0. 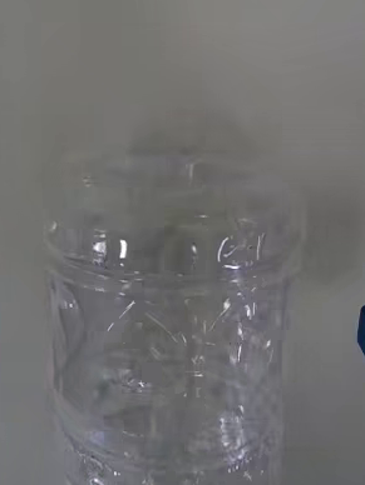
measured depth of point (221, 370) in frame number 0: 6.3 inches
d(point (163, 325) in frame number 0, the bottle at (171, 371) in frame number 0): 0.6 inches
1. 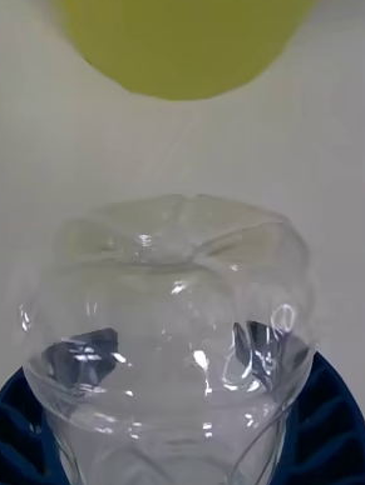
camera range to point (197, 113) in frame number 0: 5.6 inches
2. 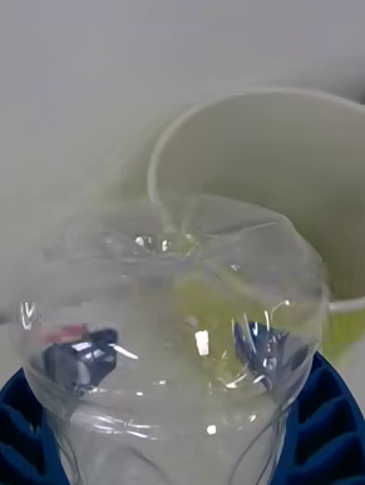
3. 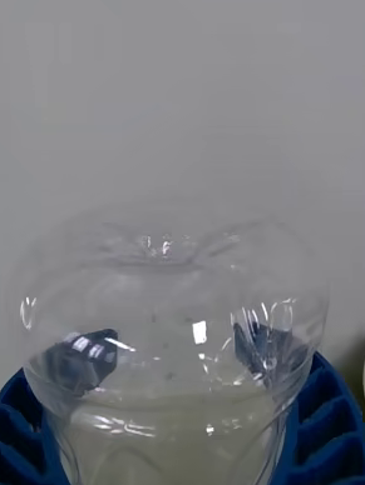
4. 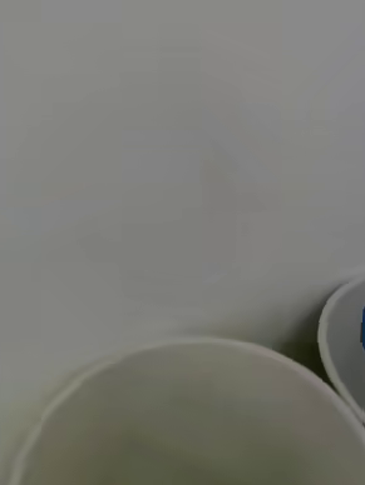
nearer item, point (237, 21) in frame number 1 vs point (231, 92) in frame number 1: point (237, 21) in frame number 1
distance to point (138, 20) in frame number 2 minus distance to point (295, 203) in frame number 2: -5.7 inches
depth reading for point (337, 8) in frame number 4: 12.4 inches
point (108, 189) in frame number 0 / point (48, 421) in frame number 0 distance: 3.1 inches
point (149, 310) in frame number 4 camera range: 14.2 inches
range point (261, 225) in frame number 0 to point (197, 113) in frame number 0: 1.5 inches
